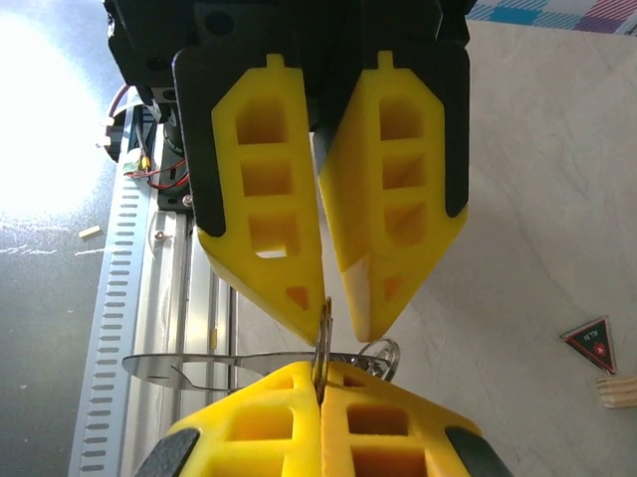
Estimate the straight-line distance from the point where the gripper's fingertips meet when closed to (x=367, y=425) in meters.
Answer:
0.022

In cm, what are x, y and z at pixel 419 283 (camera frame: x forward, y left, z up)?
(9.5, -2.6, -1.1)

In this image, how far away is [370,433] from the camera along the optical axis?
0.073 m

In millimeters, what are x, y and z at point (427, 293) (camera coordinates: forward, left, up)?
(441, -128, -61)

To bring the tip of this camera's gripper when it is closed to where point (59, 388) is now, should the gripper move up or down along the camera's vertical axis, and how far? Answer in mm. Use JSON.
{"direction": "down", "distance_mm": 100}

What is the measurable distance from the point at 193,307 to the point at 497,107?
1.635 ft

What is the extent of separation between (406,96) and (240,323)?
345 mm

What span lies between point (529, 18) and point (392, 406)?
848 millimetres

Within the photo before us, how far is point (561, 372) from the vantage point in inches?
16.95

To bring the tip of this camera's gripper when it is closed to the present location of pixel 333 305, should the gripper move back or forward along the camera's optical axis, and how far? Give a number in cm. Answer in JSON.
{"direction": "forward", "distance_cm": 32.7}

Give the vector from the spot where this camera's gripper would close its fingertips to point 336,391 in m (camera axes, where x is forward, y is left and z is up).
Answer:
(-0.017, -0.003, 0.006)

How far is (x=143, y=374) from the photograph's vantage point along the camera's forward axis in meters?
0.364

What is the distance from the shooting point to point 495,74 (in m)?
0.591

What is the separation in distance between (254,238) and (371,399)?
0.138ft

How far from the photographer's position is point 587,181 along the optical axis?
54.0cm

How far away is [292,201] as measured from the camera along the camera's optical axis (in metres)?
0.085

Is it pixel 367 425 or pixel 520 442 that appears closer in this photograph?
pixel 367 425

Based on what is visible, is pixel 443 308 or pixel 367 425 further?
pixel 443 308

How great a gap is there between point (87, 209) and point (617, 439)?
0.617 m

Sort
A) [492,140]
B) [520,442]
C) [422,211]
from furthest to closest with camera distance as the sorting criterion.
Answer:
[492,140]
[520,442]
[422,211]

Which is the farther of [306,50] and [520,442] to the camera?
[520,442]

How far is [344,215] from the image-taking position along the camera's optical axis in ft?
0.370

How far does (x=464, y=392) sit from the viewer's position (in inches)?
16.00

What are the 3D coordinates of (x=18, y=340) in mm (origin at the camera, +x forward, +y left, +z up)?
(361, 276, -94)

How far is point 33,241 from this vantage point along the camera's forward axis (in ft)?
1.300

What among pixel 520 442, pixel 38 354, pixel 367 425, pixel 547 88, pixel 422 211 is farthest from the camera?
pixel 547 88

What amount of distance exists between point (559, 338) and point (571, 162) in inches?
10.21
